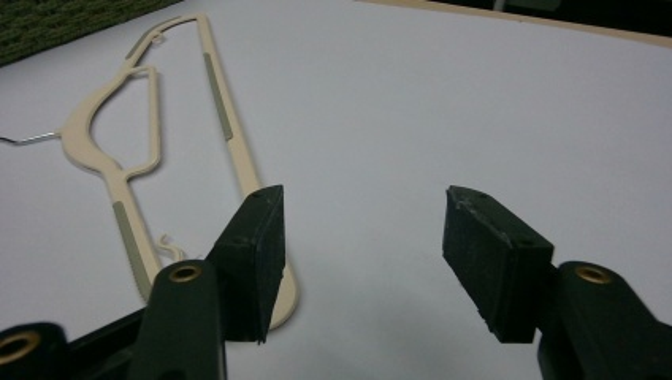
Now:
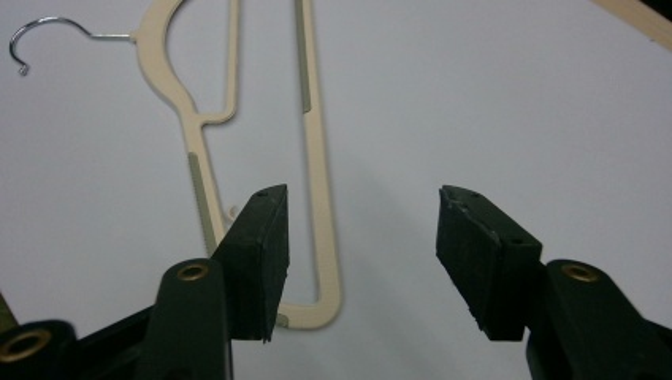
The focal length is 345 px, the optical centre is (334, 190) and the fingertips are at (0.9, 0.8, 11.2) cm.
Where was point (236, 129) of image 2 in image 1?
[163, 175]
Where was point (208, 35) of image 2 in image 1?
[131, 115]
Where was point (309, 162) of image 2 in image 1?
[240, 180]
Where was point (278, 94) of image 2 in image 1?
[201, 138]
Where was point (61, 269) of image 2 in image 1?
out of view
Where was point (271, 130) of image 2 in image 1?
[198, 166]
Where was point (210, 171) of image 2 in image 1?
[138, 213]
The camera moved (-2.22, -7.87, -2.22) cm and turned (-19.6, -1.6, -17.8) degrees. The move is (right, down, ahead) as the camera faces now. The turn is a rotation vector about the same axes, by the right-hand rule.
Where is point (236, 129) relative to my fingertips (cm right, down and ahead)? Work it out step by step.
Match in image 1: (163, 175)
Lens distortion: small
With the camera's turn undone = (163, 175) rotated by (19.6, 1.6, 17.8) degrees = (191, -4)
Shift in y = -4 − 129 = -133 px
Pixels from centre = -4 − 190 = -194 px
Depth = (focal length × move down − pixels from centre × move ahead) ÷ shift = (345 × (-7.87) − (-194) × (-2.22)) ÷ (-133) = (-2715.15 − 430.68) ÷ (-133) = -3145.83 ÷ (-133) = 23.7 cm
Right of the camera = (x − centre x) × depth ÷ focal length = (236 − 334) × 23.7 ÷ 345 = -6.7 cm
Down from the camera = (y − centre y) × depth ÷ focal length = (129 − 190) × 23.7 ÷ 345 = -4.2 cm
Offset = (right, down, depth) − fingertips = (-6.7, -4.2, 23.7) − (0.9, 0.8, 11.2) = (-7.6, -5.0, 12.5) cm
If I closed now, would that point be between the fingertips? no
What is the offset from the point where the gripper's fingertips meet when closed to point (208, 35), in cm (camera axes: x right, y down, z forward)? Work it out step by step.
Match in image 1: (131, 115)
Lens distortion: small
With the camera's turn undone = (131, 115) rotated by (19.6, 1.6, 17.8) degrees = (166, -92)
Shift in y = -92 − 35 = -127 px
Pixels from centre = -92 − 190 = -282 px
Depth = (focal length × move down − pixels from centre × move ahead) ÷ shift = (345 × (-7.87) − (-282) × (-2.22)) ÷ (-127) = (-2715.15 − 626.04) ÷ (-127) = -3341.19 ÷ (-127) = 26.3 cm
Right of the camera ≈ -9.7 cm
Down from the camera ≈ -12.0 cm
Offset = (right, down, depth) − fingertips = (-9.7, -12.0, 26.3) − (0.9, 0.8, 11.2) = (-10.6, -12.8, 15.1) cm
If I closed now, would that point be between the fingertips? no
